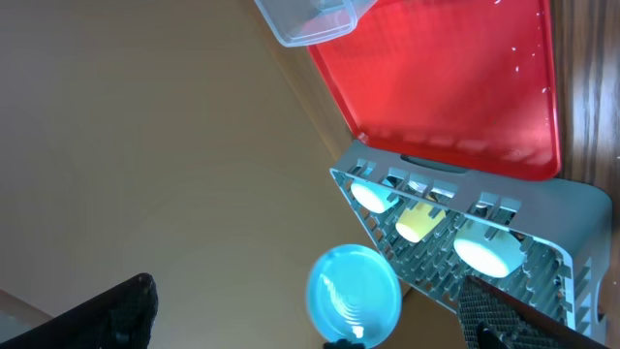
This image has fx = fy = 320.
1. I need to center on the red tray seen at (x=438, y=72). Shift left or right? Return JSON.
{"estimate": "right"}
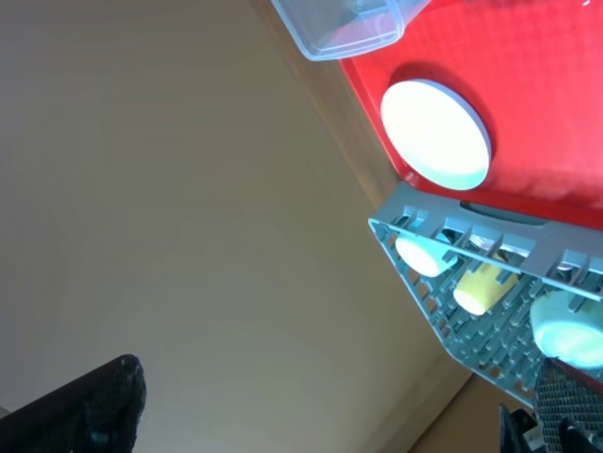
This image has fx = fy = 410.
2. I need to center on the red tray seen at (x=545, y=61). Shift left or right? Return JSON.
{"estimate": "right"}
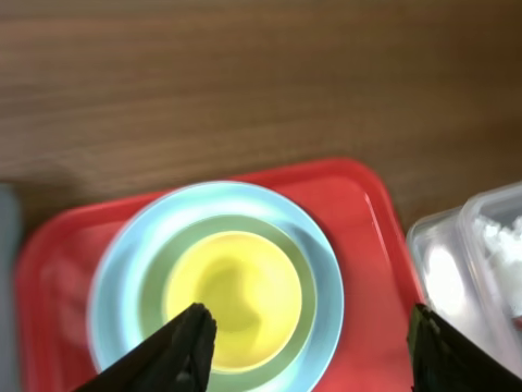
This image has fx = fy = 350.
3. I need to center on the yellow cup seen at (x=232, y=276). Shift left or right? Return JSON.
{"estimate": "left"}
